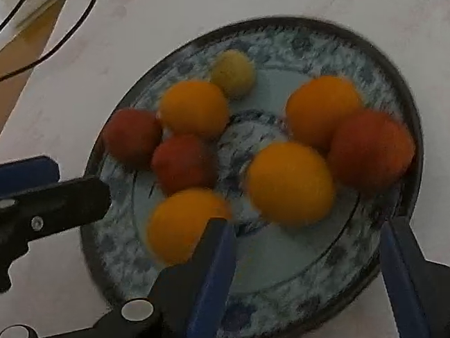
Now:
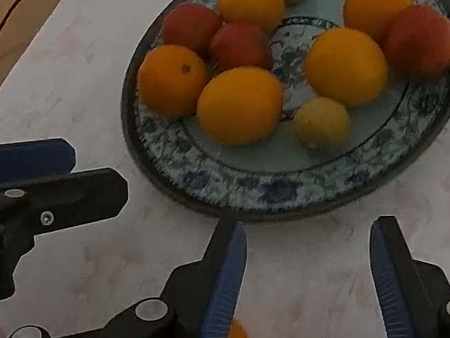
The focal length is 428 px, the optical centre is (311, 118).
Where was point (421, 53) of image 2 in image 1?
[367, 167]
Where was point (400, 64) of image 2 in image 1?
[347, 178]
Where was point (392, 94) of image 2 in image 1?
[344, 204]
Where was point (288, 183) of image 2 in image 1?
[243, 308]
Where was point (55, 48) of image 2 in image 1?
[21, 146]
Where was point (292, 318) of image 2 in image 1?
out of view
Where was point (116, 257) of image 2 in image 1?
out of view
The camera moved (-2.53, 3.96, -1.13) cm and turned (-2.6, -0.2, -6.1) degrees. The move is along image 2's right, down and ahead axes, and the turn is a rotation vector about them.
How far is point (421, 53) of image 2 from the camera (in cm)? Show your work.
Match in image 1: (367, 167)
Lens distortion: small
Corrected for the turn = (367, 167) rotated by (2.6, 0.2, 6.1) degrees = (364, 153)
Parallax in y = 153 - 53 = 100 px
Pixels from centre = 153 - 118 = 35 px
Depth = (focal length * move down - pixels from centre * move ahead) / parallax = (428 * 3.96 - 35 * (-1.13)) / 100 = (1694.88 - (-39.55)) / 100 = 1734.43 / 100 = 17.3 cm
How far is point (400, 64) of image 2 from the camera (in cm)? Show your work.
Match in image 1: (347, 178)
Lens distortion: small
Corrected for the turn = (347, 178) rotated by (2.6, 0.2, 6.1) degrees = (343, 162)
Parallax in y = 162 - 64 = 98 px
Pixels from centre = 162 - 118 = 44 px
Depth = (focal length * move down - pixels from centre * move ahead) / parallax = (428 * 3.96 - 44 * (-1.13)) / 98 = (1694.88 - (-49.72)) / 98 = 1744.6 / 98 = 17.8 cm
